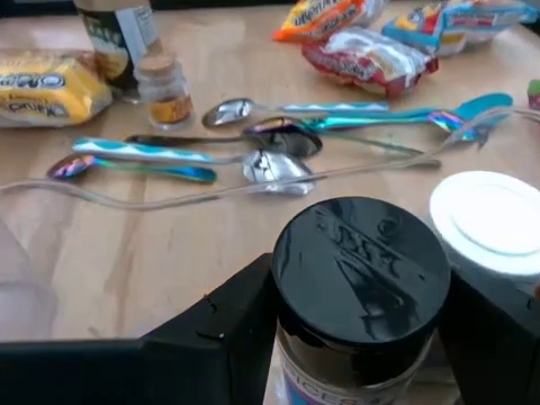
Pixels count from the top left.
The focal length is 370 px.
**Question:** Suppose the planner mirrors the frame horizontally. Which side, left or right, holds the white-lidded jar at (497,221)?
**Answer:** left

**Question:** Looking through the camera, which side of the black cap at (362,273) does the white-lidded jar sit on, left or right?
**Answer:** right

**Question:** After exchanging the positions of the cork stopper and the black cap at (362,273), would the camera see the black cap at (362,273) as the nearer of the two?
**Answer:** no

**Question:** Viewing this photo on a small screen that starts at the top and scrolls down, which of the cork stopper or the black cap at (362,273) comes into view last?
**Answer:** the black cap

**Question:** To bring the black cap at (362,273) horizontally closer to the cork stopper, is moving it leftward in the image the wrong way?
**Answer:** no

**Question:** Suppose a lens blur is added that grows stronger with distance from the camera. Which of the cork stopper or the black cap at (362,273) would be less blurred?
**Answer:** the black cap

